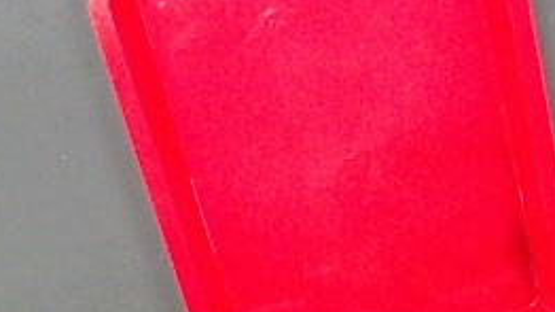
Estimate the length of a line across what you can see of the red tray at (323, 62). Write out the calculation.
Physical span ≈ 26.6 cm
Edges: (150, 197), (546, 92)
Span in pixels = √((546 − 150)² + (197 − 92)²) = 410 px
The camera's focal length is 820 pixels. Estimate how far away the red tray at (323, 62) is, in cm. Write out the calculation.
Distance = focal length × physical span ÷ span in pixels = 820 × 26.6 ÷ 410 = 53.2 cm
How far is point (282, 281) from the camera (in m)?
0.59
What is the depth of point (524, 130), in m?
0.54
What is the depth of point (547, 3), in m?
0.53
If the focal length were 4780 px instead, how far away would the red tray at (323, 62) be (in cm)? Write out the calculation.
Distance = focal length × physical span ÷ span in pixels = 4780 × 26.6 ÷ 410 = 310.1 cm
